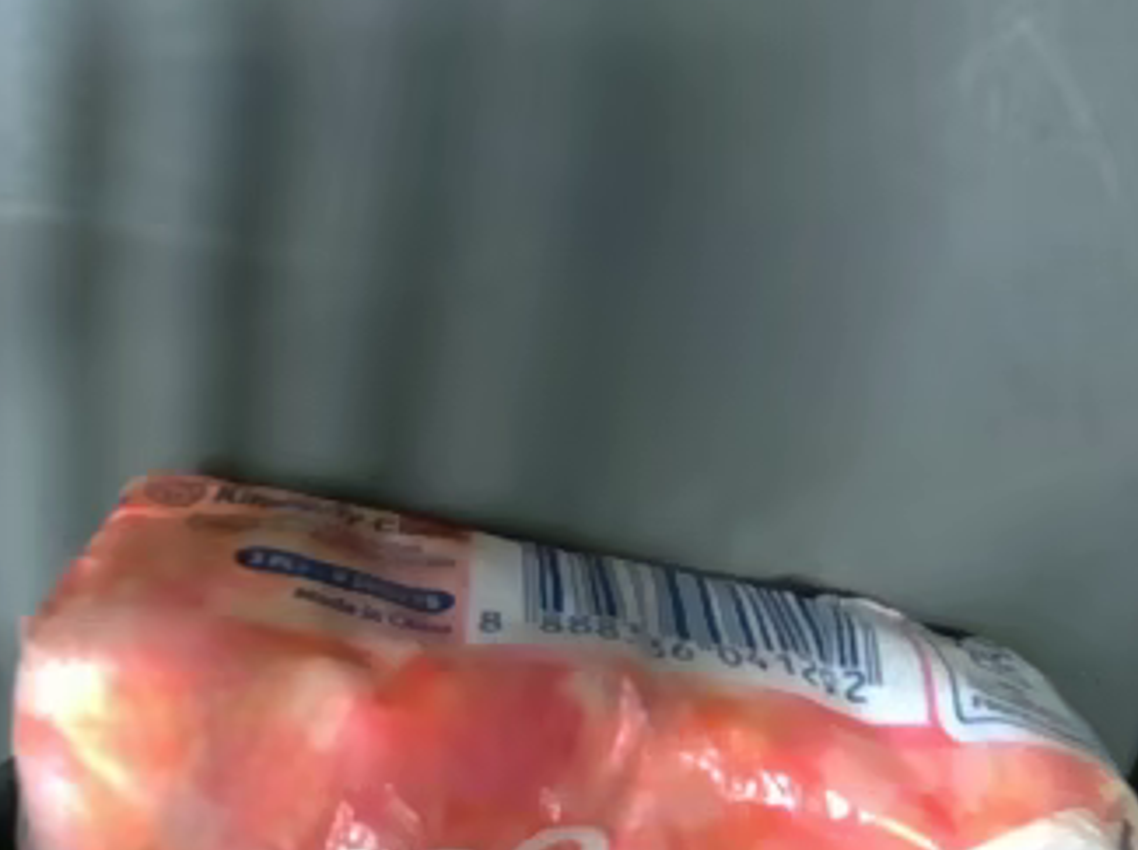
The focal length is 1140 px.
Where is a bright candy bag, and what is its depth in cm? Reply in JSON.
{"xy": [463, 778], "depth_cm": 7.1}
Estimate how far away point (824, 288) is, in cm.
8.4
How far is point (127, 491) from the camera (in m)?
0.091
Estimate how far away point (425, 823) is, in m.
0.071
